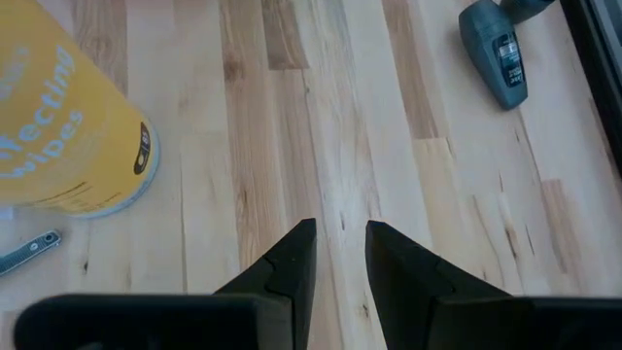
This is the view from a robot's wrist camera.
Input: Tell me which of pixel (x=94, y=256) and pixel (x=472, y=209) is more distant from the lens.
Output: Pixel (x=472, y=209).
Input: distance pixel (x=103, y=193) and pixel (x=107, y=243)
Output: 6.3 cm.
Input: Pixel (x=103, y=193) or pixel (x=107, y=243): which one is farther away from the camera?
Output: Pixel (x=107, y=243).
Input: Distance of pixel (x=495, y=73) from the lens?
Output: 31.4 cm.
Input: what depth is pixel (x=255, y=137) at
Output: 29.5 cm.
